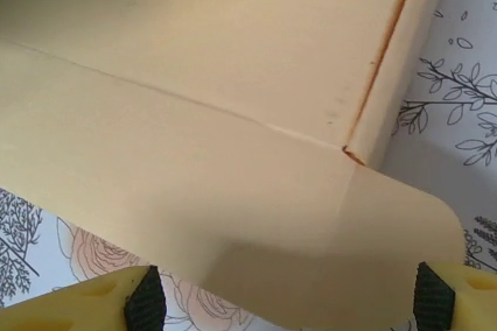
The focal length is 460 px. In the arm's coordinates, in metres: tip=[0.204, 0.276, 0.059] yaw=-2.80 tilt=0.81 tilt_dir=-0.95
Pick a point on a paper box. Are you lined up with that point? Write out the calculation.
Paper box: at (363, 258)
Going straight down, the gripper lands at: (302, 283)
Offset right in the image: about 0.014 m
Offset up in the image: about 0.006 m
Image right, in the arm's axes = (cos(yaw), sin(yaw)) = (cos(-2.80), sin(-2.80)) = (-0.942, -0.335)
Image up, in the arm's axes = (-sin(yaw), cos(yaw)) = (0.335, -0.942)
Move = offset right * image right + offset up * image up = 0.014 * (-0.942, -0.335) + 0.006 * (0.335, -0.942) = (-0.011, -0.010) m
Goal = tip + move = (0.204, 0.276) + (-0.011, -0.010) = (0.193, 0.266) m
Distance to move = sqrt((-0.011)^2 + (-0.010)^2) = 0.015 m
Lined up (within 0.02 m)? 0.015 < 0.02, so yes
